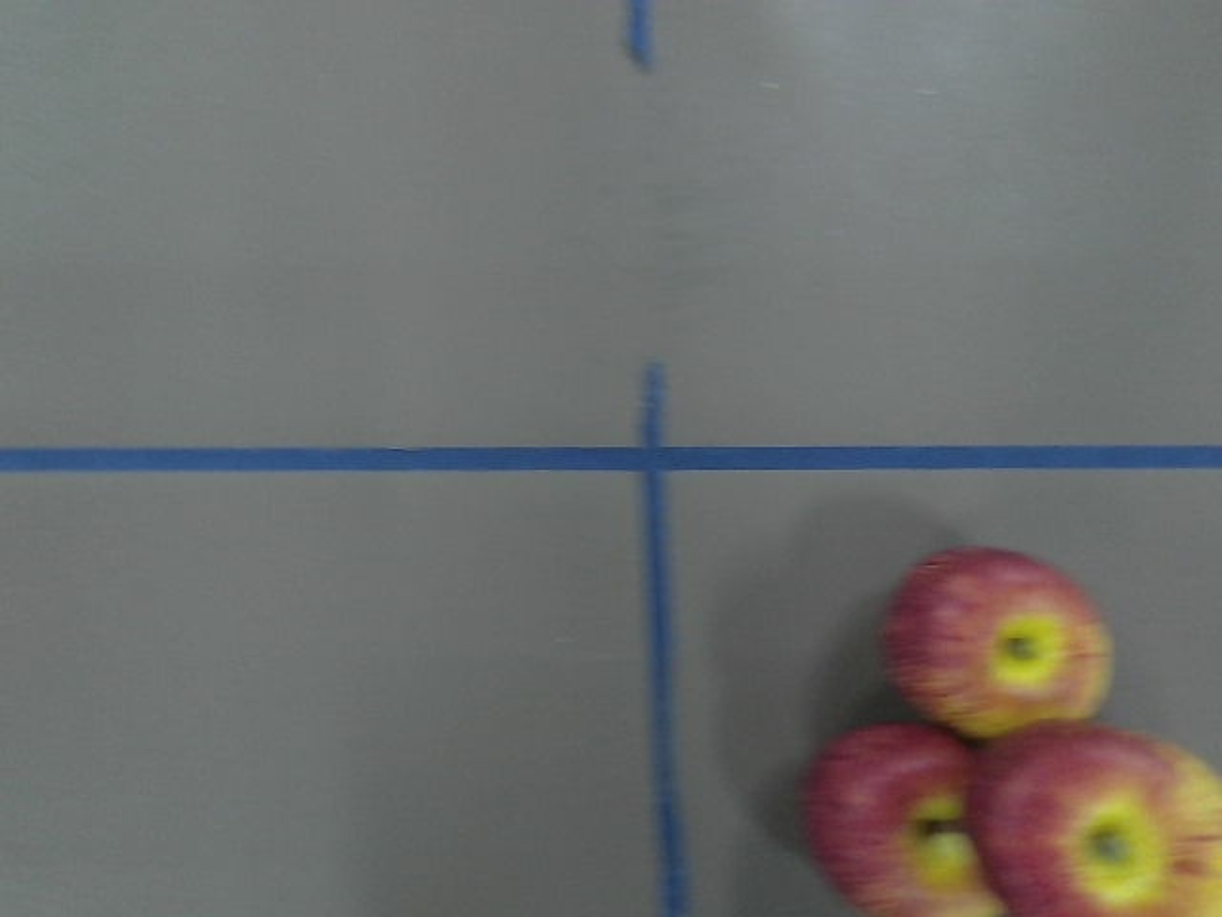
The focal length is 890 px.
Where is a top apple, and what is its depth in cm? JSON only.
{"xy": [995, 640], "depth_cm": 30.2}
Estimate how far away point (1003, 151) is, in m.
0.382
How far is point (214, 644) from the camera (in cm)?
36.2
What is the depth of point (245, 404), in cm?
37.2
